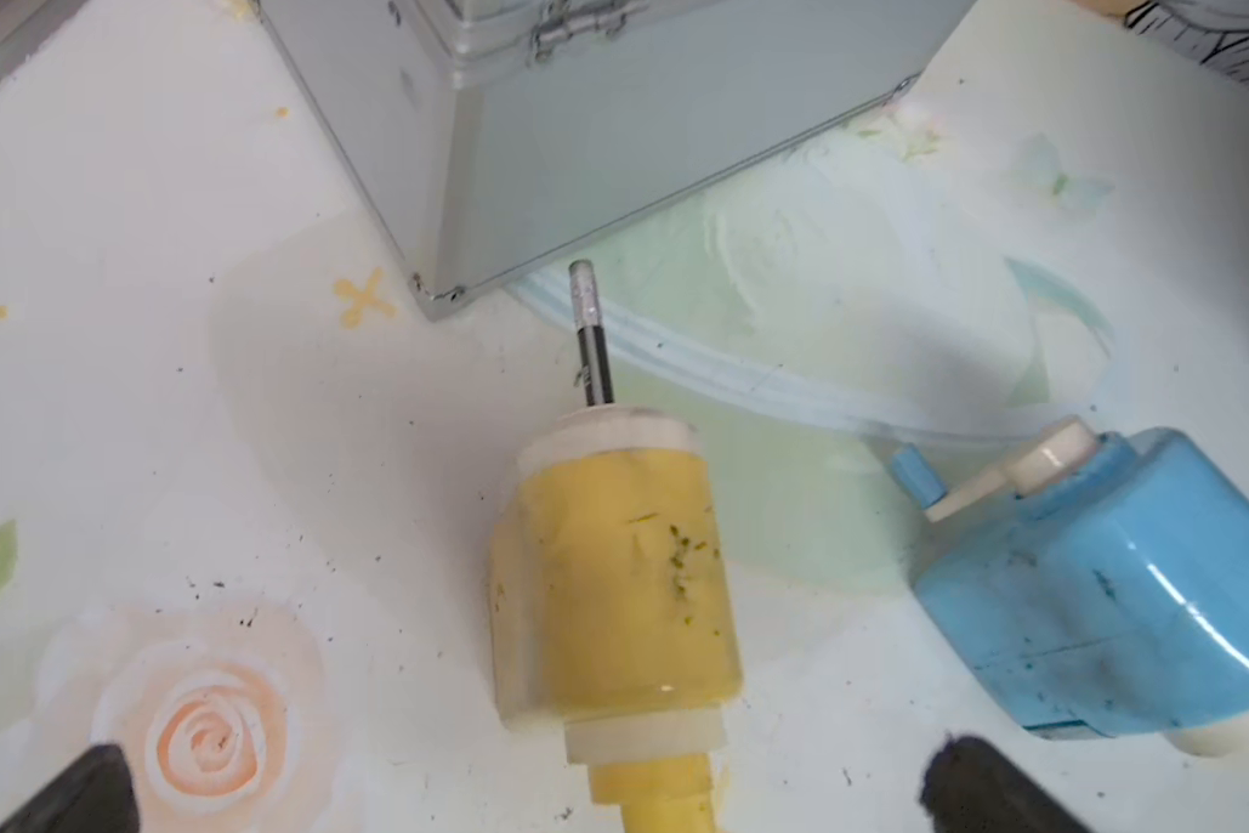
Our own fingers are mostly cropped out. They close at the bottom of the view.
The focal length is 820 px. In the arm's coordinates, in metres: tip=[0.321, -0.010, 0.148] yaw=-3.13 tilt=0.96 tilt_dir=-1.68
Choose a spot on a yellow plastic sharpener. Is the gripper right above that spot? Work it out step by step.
Yellow plastic sharpener: pixel (611, 598)
Going straight down, the gripper lands at: (458, 790)
Gap right in the image ≈ 0.024 m
Gap up in the image ≈ 0.033 m
Image right, in the arm's axes = (cos(yaw), sin(yaw)) = (cos(-3.13), sin(-3.13)) = (-1.000, -0.012)
Image up, in the arm's axes = (-sin(yaw), cos(yaw)) = (0.012, -1.000)
Move = gap right · image right + gap up · image up = 0.024 · (-1.000, -0.012) + 0.033 · (0.012, -1.000) = (-0.024, -0.033) m
Goal = tip + move = (0.321, -0.010) + (-0.024, -0.033) = (0.297, -0.043) m
Distance to move = √((-0.024)² + (-0.033)²) = 0.041 m
Lined up (within 0.02 m)? 0.041 ≥ 0.02, so no
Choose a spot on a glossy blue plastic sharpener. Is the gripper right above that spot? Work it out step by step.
Glossy blue plastic sharpener: pixel (1108, 588)
Going straight down, the gripper lands at: (458, 790)
Gap right in the image ≈ 0.159 m
Gap up in the image ≈ 0.042 m
Image right, in the arm's axes = (cos(yaw), sin(yaw)) = (cos(-3.13), sin(-3.13)) = (-1.000, -0.012)
Image up, in the arm's axes = (-sin(yaw), cos(yaw)) = (0.012, -1.000)
Move = gap right · image right + gap up · image up = 0.159 · (-1.000, -0.012) + 0.042 · (0.012, -1.000) = (-0.158, -0.044) m
Goal = tip + move = (0.321, -0.010) + (-0.158, -0.044) = (0.163, -0.054) m
Distance to move = √((-0.158)² + (-0.044)²) = 0.164 m
Lined up (within 0.02 m)? 0.164 ≥ 0.02, so no
